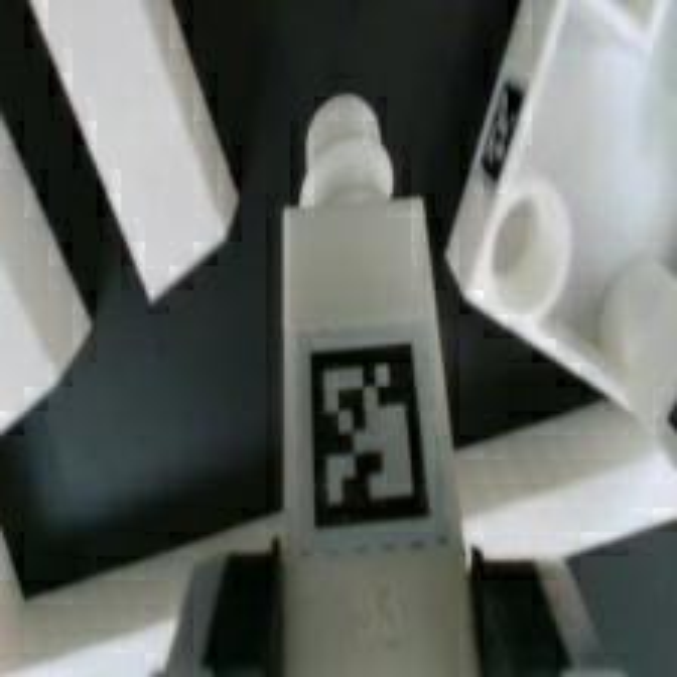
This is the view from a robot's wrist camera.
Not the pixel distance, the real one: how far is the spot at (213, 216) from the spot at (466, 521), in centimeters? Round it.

12

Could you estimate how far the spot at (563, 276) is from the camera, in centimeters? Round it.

17

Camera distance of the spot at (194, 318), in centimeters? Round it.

20

